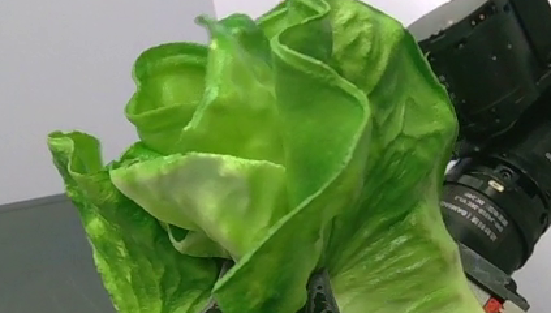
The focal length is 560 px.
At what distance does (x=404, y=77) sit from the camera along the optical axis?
0.440 feet

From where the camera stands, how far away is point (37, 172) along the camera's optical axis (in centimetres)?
71.5

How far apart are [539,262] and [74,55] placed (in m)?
0.70

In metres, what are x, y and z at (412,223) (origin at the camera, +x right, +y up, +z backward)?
(0.034, -0.017, -0.136)

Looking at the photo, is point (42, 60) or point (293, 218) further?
point (42, 60)

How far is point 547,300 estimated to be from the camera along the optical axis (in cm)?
76.8

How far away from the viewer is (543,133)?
0.27 meters

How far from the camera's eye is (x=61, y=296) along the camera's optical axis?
376 millimetres

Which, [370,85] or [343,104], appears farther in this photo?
[370,85]

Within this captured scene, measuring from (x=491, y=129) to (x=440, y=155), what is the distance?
0.14 metres

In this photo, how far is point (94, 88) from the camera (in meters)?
0.79

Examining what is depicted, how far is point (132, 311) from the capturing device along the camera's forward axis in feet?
0.43

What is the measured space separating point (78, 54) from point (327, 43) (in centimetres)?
71.6

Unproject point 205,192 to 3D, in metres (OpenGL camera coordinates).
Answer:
(-0.013, -0.007, -0.106)

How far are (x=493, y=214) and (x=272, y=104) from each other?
0.550 ft

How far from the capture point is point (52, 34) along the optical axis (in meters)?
0.75

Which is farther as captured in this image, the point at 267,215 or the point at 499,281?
the point at 499,281
